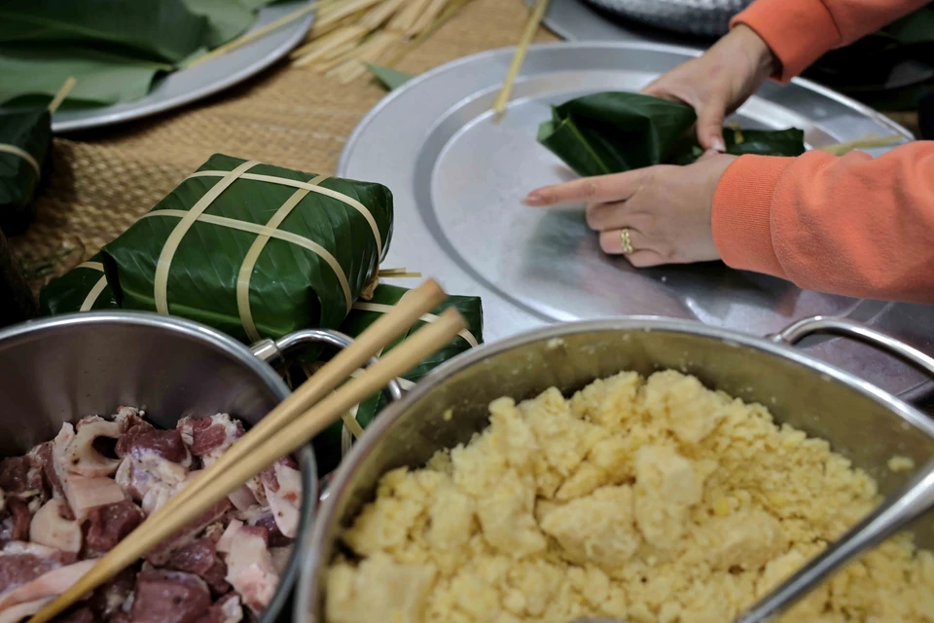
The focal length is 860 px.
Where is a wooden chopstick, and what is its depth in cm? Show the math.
Location: (321, 384)
Edge pixels: (152, 516), (438, 285)
Span in pixels = √((438 − 152)² + (516 − 285)²) = 368 px
True span ≈ 18.4 cm
Distance = focal length × true span / span in pixels = 860 × 18.4 / 368 = 43.0 cm
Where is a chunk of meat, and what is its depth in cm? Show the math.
Location: (249, 565)
Edge pixels: (234, 521), (262, 610)
Span in pixels = √((262 − 234)² + (610 − 521)²) = 93 px
True span ≈ 4.8 cm
Distance = focal length × true span / span in pixels = 860 × 4.8 / 93 = 44.4 cm
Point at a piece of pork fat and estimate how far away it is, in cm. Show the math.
Location: (79, 483)
Edge pixels: (55, 436), (97, 505)
Span in pixels = √((97 − 55)² + (505 − 436)²) = 81 px
True span ≈ 4.4 cm
Distance = focal length × true span / span in pixels = 860 × 4.4 / 81 = 46.7 cm
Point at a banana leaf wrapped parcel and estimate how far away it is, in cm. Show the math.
Location: (253, 249)
Edge pixels: (105, 267), (391, 234)
Span in pixels = √((391 − 105)² + (267 − 234)²) = 288 px
True span ≈ 18.1 cm
Distance = focal length × true span / span in pixels = 860 × 18.1 / 288 = 54.0 cm
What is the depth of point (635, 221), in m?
0.703
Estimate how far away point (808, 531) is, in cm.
45.4
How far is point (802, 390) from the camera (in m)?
0.450
